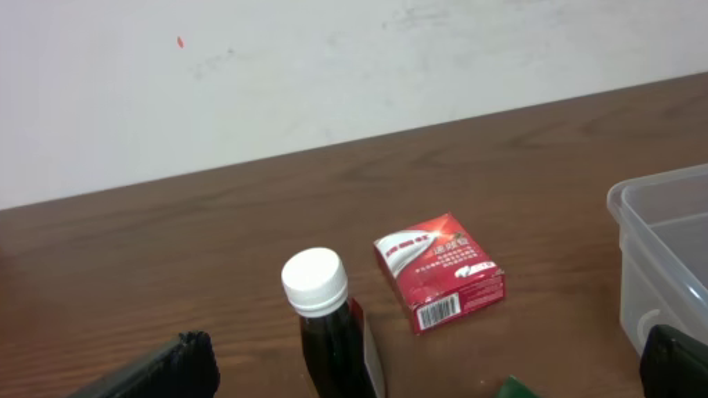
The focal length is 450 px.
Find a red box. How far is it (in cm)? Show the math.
Pixel: (444, 273)
Opposite edges: (395, 288), (482, 251)
Apparent size = √((482 - 395)² + (288 - 251)²) = 95 px
Physical size ≈ 6.8 cm
Depth = focal length · physical size / apparent size = 450 · 6.8 / 95 = 32.2 cm
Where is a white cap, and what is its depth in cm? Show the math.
Pixel: (313, 275)
Opposite edges: (304, 250), (325, 313)
Apparent size = √((325 - 304)² + (313 - 250)²) = 66 px
Physical size ≈ 3.4 cm
Depth = focal length · physical size / apparent size = 450 · 3.4 / 66 = 23.2 cm
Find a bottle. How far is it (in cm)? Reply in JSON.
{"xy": [341, 358], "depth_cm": 23.1}
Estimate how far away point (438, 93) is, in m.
0.598
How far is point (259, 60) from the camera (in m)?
0.551
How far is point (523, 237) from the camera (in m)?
0.388
